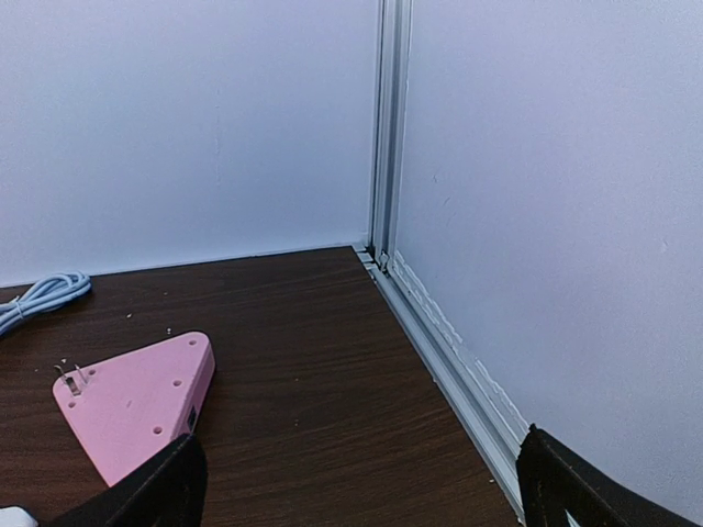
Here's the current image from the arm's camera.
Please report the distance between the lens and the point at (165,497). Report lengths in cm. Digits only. 6.6
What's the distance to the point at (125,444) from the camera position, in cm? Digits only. 17.8
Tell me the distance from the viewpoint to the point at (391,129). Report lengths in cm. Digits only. 43.9
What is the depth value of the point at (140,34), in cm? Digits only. 31.9
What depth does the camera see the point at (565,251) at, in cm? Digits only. 21.6
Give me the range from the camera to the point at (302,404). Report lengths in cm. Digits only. 25.9
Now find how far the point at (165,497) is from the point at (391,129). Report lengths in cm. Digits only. 44.1
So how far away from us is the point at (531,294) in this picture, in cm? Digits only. 25.3
